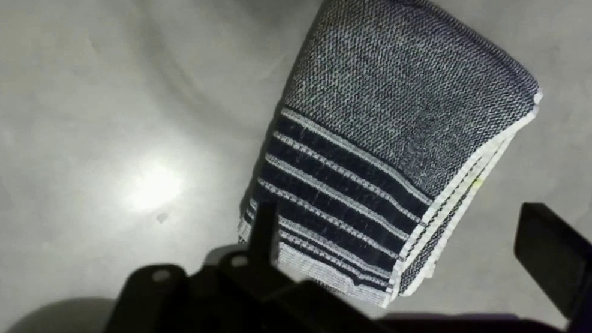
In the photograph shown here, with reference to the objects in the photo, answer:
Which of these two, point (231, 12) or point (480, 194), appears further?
point (480, 194)

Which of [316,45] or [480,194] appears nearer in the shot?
[316,45]

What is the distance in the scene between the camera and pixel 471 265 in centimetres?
46.8

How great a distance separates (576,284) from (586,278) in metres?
0.018

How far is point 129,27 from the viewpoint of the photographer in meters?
0.338

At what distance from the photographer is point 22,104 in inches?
13.42

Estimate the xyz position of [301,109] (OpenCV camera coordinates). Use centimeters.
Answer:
(0.5, -4.7, 36.0)

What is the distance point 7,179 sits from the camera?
0.353 m

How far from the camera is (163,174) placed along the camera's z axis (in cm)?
37.5

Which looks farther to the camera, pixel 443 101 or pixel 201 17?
pixel 443 101

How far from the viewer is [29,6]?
324 millimetres

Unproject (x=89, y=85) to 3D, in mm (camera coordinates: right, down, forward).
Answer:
(-157, -62, 345)

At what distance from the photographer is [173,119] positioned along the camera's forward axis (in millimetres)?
364

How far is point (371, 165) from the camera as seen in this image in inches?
14.51

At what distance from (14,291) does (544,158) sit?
1.675ft

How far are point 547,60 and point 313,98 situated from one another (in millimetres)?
236

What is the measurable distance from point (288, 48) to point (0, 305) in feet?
1.049

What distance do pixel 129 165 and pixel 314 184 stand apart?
0.499ft

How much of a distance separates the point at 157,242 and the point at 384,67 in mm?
248

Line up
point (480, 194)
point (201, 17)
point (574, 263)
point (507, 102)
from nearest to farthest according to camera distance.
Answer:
1. point (574, 263)
2. point (201, 17)
3. point (507, 102)
4. point (480, 194)

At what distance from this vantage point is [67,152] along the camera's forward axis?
356mm

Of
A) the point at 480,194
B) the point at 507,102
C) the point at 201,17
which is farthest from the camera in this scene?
the point at 480,194

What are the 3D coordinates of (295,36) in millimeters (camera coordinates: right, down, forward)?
(0, -105, 357)
